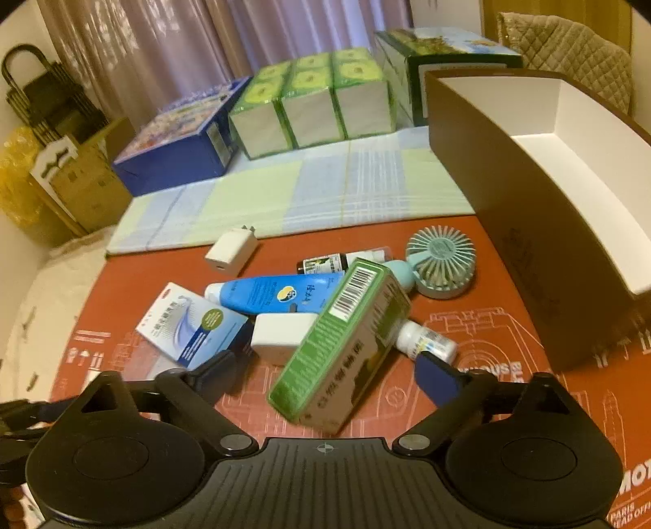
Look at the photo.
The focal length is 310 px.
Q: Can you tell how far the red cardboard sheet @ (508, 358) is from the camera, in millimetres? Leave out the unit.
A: 207
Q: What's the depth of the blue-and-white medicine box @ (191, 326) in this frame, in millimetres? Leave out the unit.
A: 249
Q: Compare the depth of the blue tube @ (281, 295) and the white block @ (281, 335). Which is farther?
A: blue tube
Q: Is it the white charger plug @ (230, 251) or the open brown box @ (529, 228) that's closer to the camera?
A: open brown box
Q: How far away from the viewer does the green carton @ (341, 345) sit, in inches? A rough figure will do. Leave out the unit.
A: 7
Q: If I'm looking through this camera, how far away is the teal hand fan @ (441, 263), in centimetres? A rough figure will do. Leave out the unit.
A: 24
